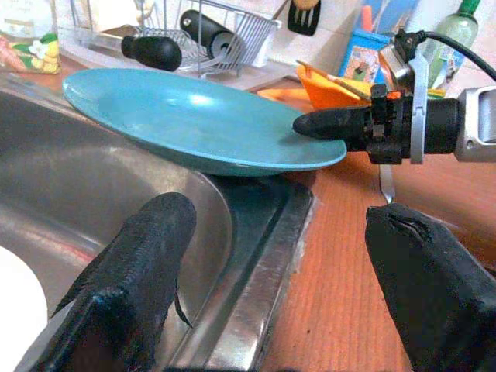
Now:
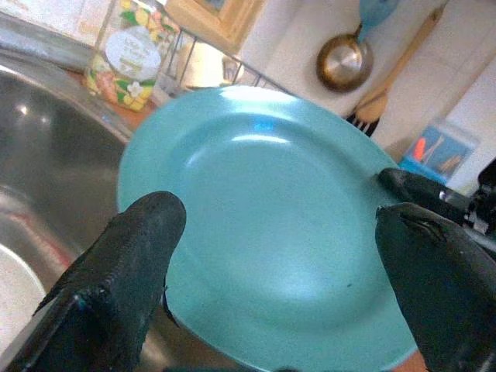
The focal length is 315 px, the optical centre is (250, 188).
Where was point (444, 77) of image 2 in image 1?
out of view
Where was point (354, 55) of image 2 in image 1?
out of view
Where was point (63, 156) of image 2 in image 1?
out of view
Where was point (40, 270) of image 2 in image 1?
[22, 248]
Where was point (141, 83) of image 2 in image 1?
[42, 40]
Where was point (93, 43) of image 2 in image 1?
out of view
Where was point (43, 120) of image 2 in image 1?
out of view
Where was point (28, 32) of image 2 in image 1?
out of view
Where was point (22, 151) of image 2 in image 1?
out of view
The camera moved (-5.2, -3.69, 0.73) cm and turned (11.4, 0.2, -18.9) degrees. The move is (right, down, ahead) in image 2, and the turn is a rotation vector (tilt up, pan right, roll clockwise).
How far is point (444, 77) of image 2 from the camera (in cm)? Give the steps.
In image 1: out of view, so can't triangulate
Depth ≈ 69.8 cm
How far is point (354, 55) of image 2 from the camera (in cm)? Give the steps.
In image 1: out of view, so can't triangulate
Depth ≈ 74.5 cm
